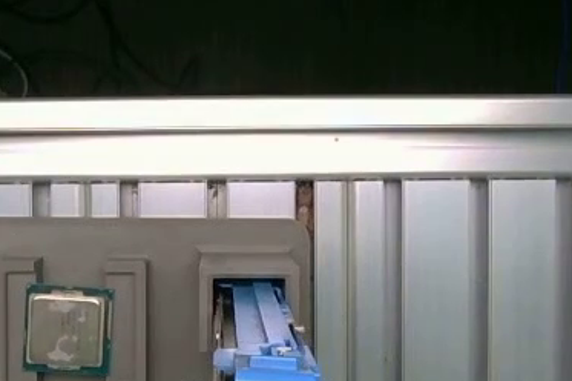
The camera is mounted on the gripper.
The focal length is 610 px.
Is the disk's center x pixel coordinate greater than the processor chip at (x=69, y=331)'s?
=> Yes
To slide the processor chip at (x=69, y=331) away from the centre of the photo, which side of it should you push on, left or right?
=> Right
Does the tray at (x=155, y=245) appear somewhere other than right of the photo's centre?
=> Yes
